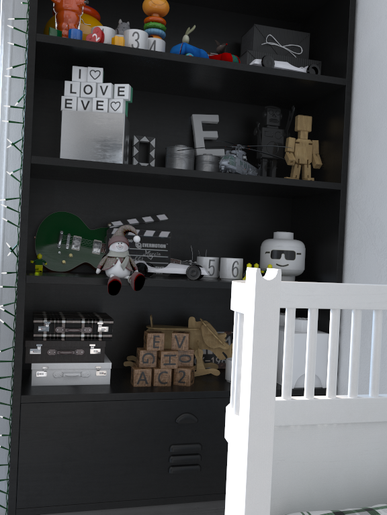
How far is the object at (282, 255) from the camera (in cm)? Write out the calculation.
Edge pixels: (282, 231), (282, 280)
Actual size ≈ 15.4 cm
Size in the image = 280 - 231 = 49 px
Focal length ≈ 600 px
Depth = focal length * actual size / size in the image = 600 * 15.4 / 49 = 188.6 cm
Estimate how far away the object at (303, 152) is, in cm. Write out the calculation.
Edge pixels: (303, 115), (303, 180)
Actual size ≈ 20.2 cm
Size in the image = 180 - 115 = 65 px
Depth = focal length * actual size / size in the image = 600 * 20.2 / 65 = 186.5 cm
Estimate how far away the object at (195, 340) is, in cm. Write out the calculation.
Edge pixels: (126, 359), (219, 372)
Actual size ≈ 29.2 cm
Size in the image = sqrt((219 - 126)^2 + (372 - 359)^2) = 94 px
Depth = focal length * actual size / size in the image = 600 * 29.2 / 94 = 186.4 cm
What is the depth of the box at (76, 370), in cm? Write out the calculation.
Edge pixels: (31, 371), (110, 370)
Actual size ≈ 22.8 cm
Size in the image = sqrt((110 - 31)^2 + (371 - 370)^2) = 79 px
Depth = focal length * actual size / size in the image = 600 * 22.8 / 79 = 173.2 cm
